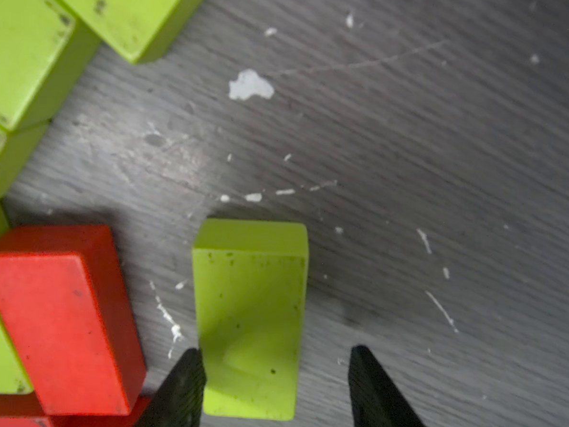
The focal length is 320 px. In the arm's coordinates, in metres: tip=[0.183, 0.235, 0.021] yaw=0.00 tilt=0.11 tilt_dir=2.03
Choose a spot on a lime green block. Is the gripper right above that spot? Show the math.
Lime green block: pixel (249, 311)
Going straight down, the gripper lands at: (285, 361)
Gap right in the image ≈ -0.010 m
Gap up in the image ≈ 0.019 m
Image right, in the arm's axes = (cos(yaw), sin(yaw)) = (cos(0.00), sin(0.00)) = (1.000, 0.000)
Image up, in the arm's axes = (-sin(yaw), cos(yaw)) = (0.000, 1.000)
Move = gap right × image right + gap up × image up = -0.010 × (1.000, 0.000) + 0.019 × (0.000, 1.000) = (-0.010, 0.019) m
New position = tip + move = (0.183, 0.235) + (-0.010, 0.019) = (0.173, 0.254) m
Distance to move = √((-0.010)² + 0.019²) = 0.021 m
Lined up (within 0.02 m)? 0.021 ≥ 0.02, so no
